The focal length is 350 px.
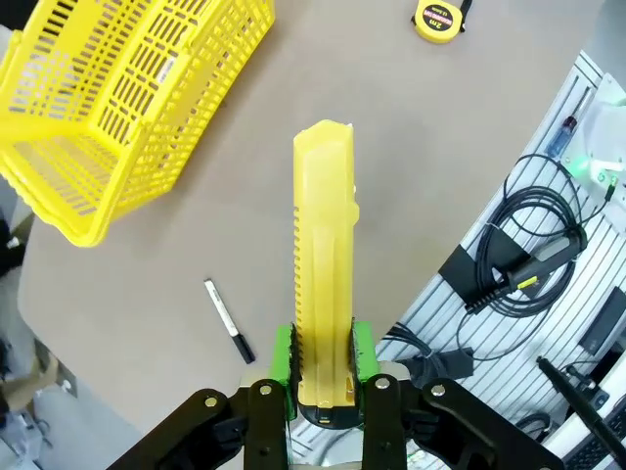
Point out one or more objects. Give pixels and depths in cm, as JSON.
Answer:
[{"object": "black-capped marker", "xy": [232, 333], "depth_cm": 48.7}, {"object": "basket", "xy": [127, 107], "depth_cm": 44.4}, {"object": "utility knife", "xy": [325, 246], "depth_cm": 13.4}, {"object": "tape measure", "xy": [437, 17], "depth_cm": 35.8}, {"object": "table", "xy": [421, 166], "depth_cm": 41.9}]

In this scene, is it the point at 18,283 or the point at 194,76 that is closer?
the point at 194,76

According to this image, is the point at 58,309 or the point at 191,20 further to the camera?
the point at 58,309

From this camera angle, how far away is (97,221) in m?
0.281

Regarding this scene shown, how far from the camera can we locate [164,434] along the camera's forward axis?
0.286ft

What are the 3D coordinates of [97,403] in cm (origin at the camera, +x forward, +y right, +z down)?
(175.5, -133.6, 103.3)

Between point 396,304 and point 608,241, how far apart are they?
0.492 m

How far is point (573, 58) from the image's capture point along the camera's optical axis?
0.354 metres

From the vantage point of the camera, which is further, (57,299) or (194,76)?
(57,299)

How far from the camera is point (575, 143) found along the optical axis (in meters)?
0.491

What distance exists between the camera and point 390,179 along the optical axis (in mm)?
427

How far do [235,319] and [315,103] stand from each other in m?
0.316

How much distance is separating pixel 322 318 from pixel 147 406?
58.9 cm

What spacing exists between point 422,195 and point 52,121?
515mm

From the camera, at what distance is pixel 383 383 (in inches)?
4.20

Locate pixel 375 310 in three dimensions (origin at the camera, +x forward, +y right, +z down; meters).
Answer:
(0.462, 0.085, 0.097)

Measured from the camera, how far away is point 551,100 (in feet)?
1.231

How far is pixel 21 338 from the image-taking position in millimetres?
1760
